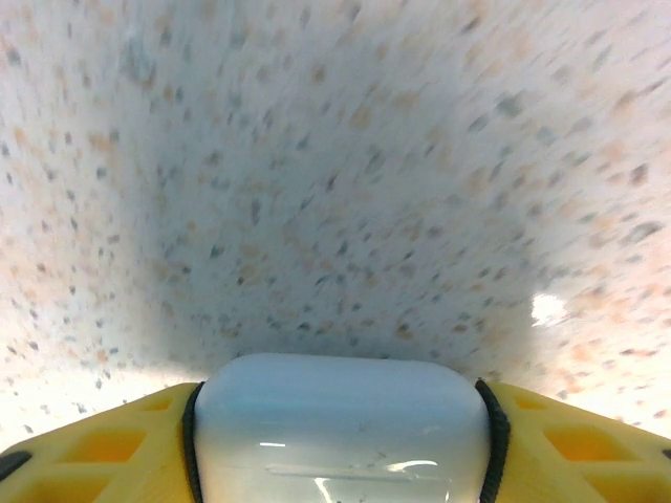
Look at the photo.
Operator: camera to point (370, 281) distance pls
Robot: 9.2 cm
Operator: For this image, is point (599, 149) less than 20 cm away from the camera?
Robot: yes
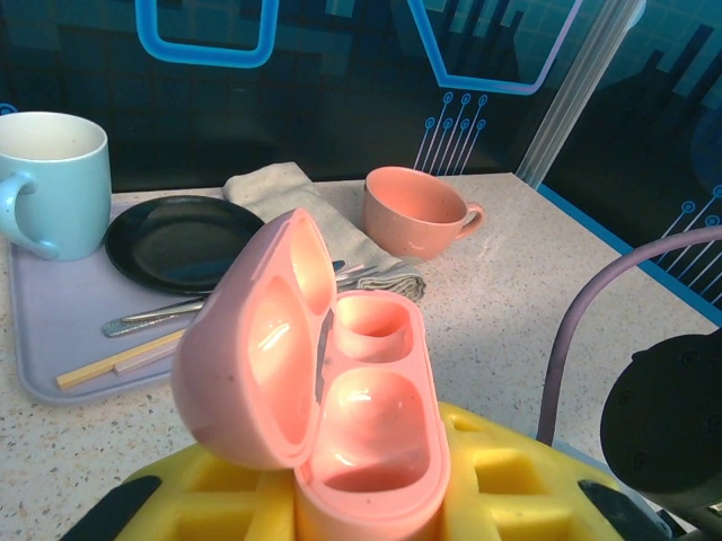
Operator: camera to point (566, 269) distance pls
Robot: 58.9 cm
Operator: For this image, is point (157, 399) less than 57 cm away from the camera?
Robot: yes
